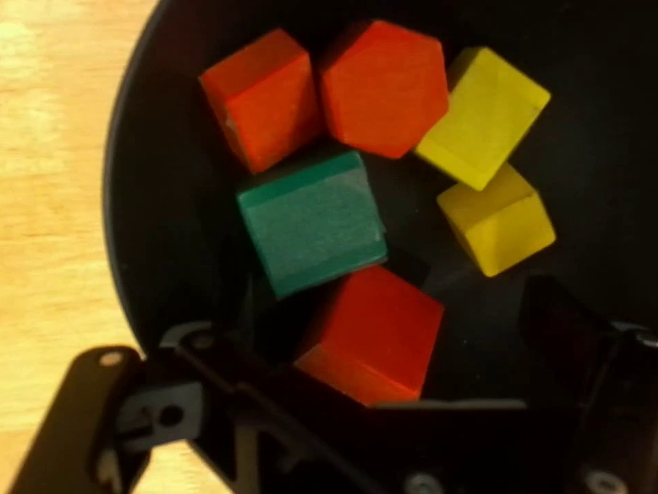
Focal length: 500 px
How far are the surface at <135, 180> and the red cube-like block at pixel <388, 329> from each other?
About 3.5 in.
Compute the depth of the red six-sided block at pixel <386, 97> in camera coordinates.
About 5.7 in.
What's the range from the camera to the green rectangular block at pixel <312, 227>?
About 6.0 in.
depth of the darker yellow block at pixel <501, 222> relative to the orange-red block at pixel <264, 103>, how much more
About 1.3 in.
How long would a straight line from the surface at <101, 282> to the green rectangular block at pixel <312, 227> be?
About 3.6 in.
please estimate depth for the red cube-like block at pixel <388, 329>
About 6.4 in.
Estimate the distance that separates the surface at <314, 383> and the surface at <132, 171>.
About 2.7 in.
